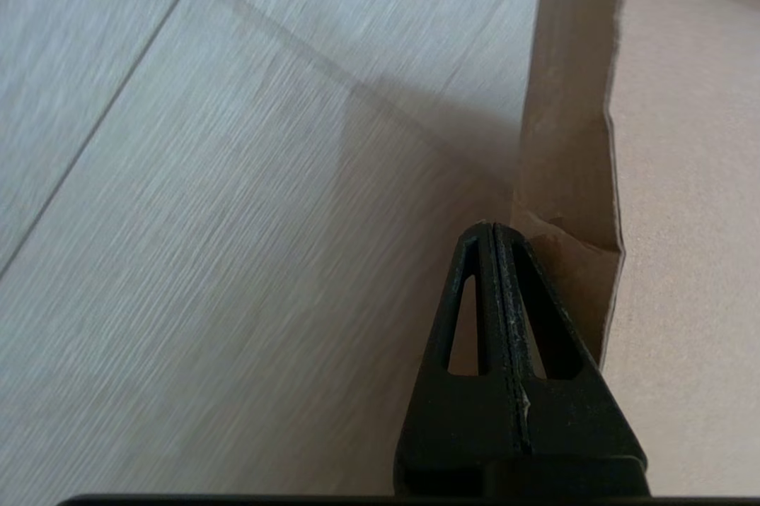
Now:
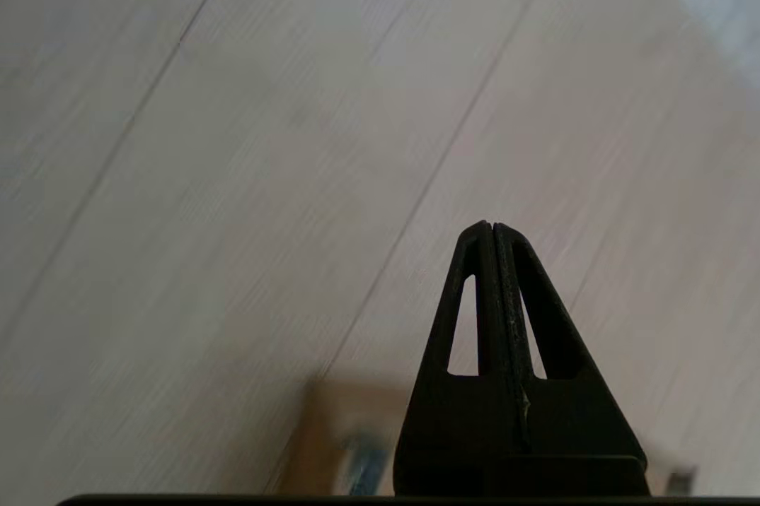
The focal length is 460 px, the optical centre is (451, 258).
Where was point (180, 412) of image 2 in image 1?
out of view
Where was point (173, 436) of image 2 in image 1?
out of view
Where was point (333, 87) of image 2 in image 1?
[383, 39]
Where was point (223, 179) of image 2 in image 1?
[209, 179]
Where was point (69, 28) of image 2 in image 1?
out of view
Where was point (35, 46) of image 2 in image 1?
out of view
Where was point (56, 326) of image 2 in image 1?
out of view
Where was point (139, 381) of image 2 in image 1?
out of view
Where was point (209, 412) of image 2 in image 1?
out of view
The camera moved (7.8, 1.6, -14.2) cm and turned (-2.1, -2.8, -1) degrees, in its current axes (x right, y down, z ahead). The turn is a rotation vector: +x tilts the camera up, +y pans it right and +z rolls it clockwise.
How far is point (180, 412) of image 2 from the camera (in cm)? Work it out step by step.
Same point in image 1: out of view, so can't triangulate
Estimated depth ≈ 37.2 cm
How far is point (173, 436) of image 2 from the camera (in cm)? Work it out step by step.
Same point in image 1: out of view, so can't triangulate
Estimated depth ≈ 37.2 cm
